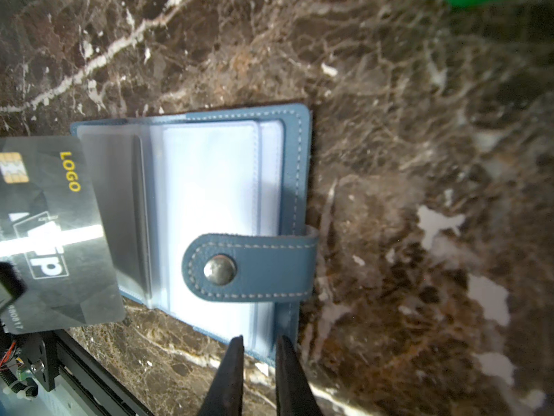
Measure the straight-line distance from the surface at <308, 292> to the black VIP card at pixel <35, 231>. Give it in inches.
5 inches or so.
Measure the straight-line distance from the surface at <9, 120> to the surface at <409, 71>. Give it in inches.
12 inches or so.
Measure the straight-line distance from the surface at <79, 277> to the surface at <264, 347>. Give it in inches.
4 inches or so.
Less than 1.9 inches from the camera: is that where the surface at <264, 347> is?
No
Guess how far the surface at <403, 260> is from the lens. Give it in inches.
It's about 3 inches away.
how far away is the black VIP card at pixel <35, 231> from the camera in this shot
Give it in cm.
Roughly 9 centimetres.
